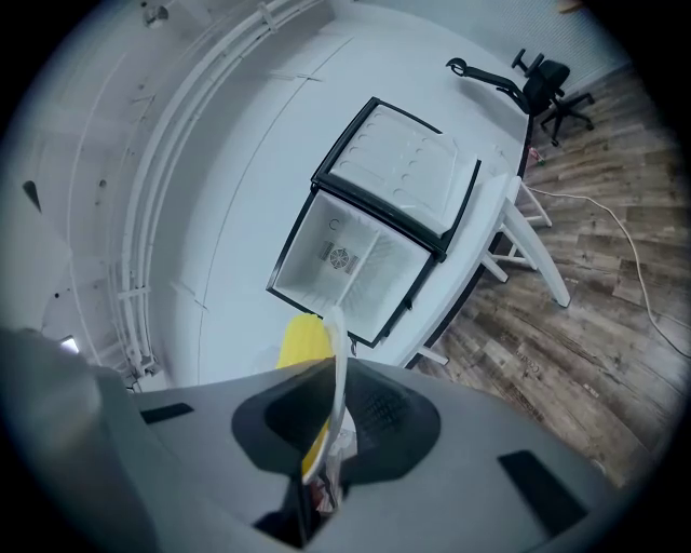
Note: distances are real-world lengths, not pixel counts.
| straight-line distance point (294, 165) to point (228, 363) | 211.6 centimetres |
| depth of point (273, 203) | 113.9 centimetres |
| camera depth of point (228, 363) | 153.5 centimetres |
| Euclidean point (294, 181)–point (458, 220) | 111.3 centimetres |
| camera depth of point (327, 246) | 72.2 centimetres |
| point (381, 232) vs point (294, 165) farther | point (294, 165) |
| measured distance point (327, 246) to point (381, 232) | 25.6 centimetres |
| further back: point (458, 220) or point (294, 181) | point (294, 181) |
